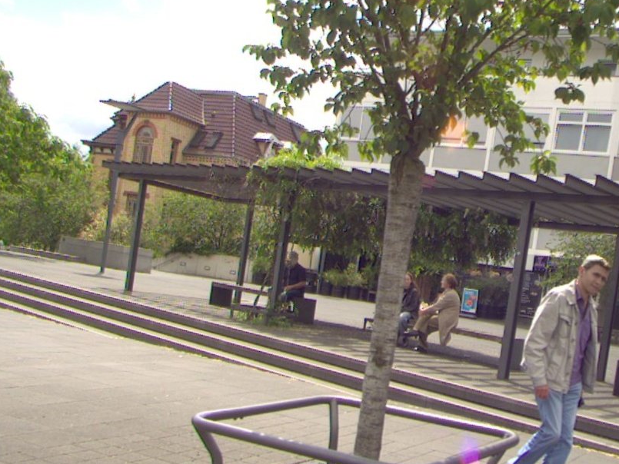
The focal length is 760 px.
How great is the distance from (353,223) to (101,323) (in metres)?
4.90

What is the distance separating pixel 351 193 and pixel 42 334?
530 centimetres

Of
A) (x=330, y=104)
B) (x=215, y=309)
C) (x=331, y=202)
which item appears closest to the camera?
(x=330, y=104)

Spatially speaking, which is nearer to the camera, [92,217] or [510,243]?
[510,243]

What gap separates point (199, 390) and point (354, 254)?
9024mm

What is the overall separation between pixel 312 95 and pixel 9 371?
5.29m

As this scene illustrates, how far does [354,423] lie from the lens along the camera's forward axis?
7212mm

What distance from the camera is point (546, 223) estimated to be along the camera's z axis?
12926 millimetres

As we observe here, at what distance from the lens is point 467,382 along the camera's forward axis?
899 centimetres

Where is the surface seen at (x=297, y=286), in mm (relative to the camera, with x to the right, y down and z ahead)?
(-202, 1037, 15006)

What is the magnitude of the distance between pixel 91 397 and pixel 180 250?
3198cm

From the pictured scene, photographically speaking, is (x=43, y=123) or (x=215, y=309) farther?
(x=43, y=123)

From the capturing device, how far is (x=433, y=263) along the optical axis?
573 inches

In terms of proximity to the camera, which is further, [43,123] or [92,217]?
[92,217]

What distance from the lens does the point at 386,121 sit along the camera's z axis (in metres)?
4.84

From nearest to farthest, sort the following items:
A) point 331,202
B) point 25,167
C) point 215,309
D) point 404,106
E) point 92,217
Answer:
point 404,106 < point 331,202 < point 215,309 < point 25,167 < point 92,217

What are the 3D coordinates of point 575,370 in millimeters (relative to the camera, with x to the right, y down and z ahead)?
(1790, 891, 4867)

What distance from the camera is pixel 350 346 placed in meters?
11.6

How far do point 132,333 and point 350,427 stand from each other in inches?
262

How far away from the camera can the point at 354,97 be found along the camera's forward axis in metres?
4.49

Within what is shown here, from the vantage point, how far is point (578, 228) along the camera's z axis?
12.5 metres

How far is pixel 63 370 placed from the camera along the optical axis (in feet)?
29.2

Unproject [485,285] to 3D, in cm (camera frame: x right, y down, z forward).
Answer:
(764, 219, 3225)
